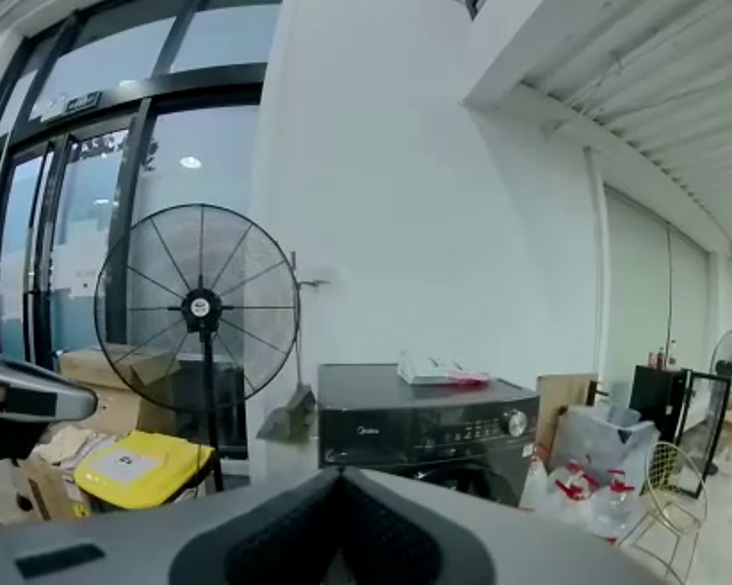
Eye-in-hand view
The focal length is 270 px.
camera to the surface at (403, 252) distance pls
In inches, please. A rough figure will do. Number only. 56
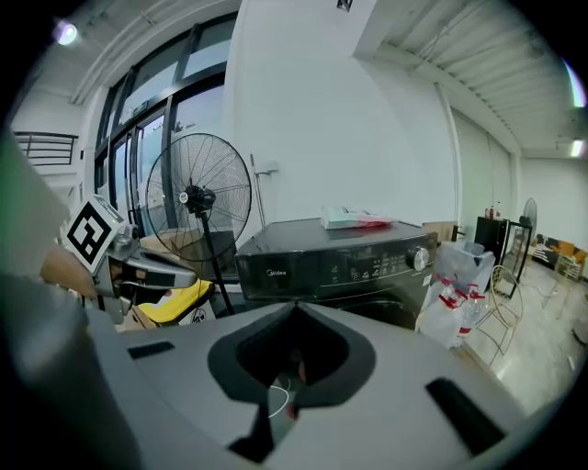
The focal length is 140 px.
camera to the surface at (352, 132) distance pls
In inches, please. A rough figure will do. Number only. 36
